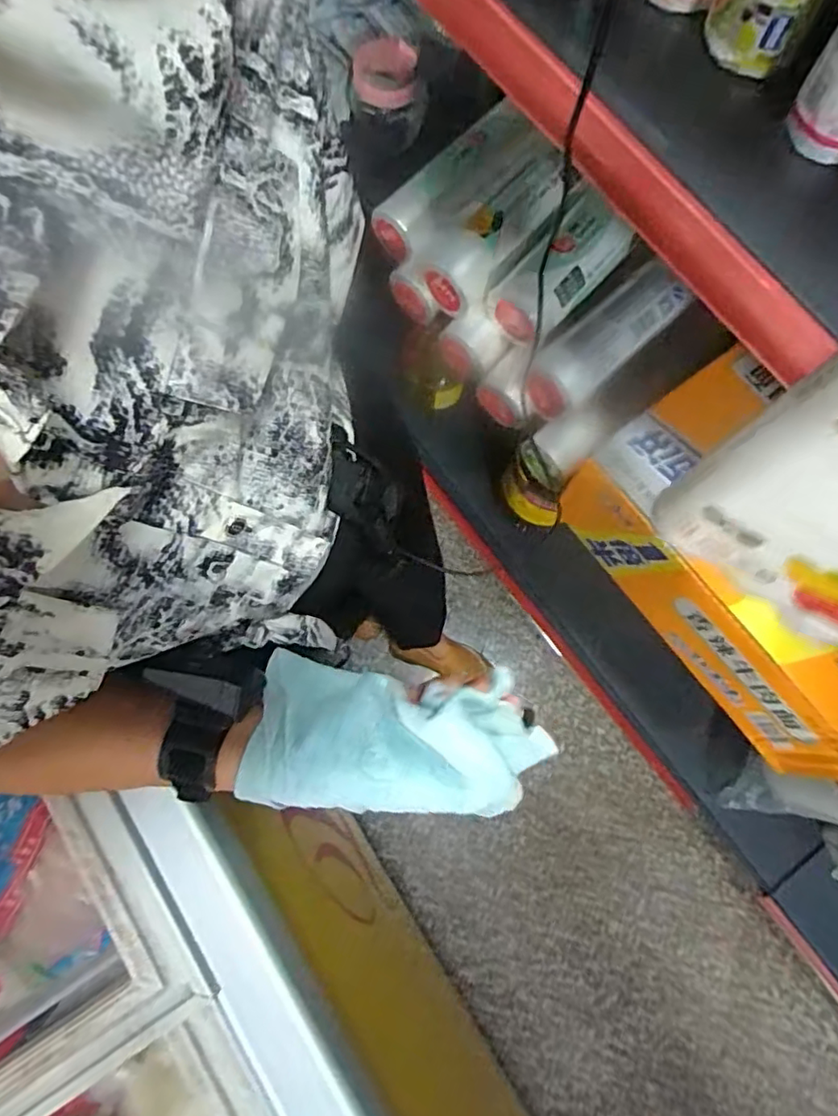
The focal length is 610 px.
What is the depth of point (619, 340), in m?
0.69
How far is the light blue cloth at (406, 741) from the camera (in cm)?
38.8
